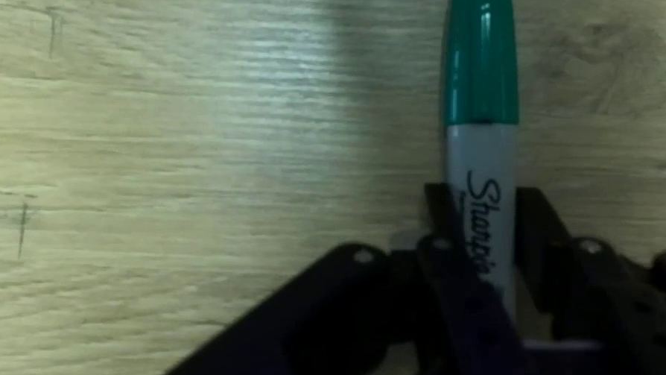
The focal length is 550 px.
far object the green marker located at column 483, row 53 vs the spot at pixel column 89, row 4	spot at pixel column 89, row 4
depth difference (the spot at pixel column 585, row 183 farther than the spot at pixel column 260, row 318) (mm)	74
farther object (the spot at pixel column 547, row 141 | the spot at pixel column 232, row 341)	spot at pixel column 547, row 141
range the green marker located at column 483, row 53 to the spot at pixel column 632, row 249 (mm)	82
